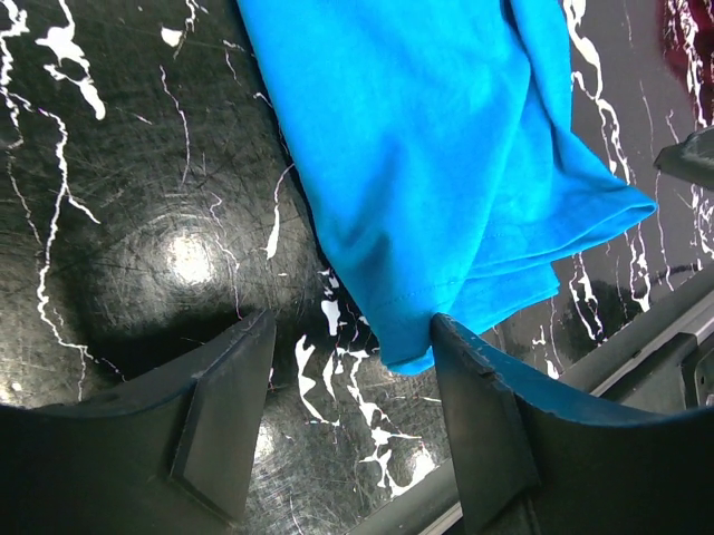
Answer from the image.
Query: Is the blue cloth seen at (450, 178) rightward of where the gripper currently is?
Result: yes
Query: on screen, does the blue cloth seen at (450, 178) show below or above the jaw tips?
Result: In the image, the blue cloth seen at (450, 178) is above the jaw tips.
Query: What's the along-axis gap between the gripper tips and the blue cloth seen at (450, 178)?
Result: That'd be 5.6 cm.
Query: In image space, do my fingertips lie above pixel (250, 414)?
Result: Yes.
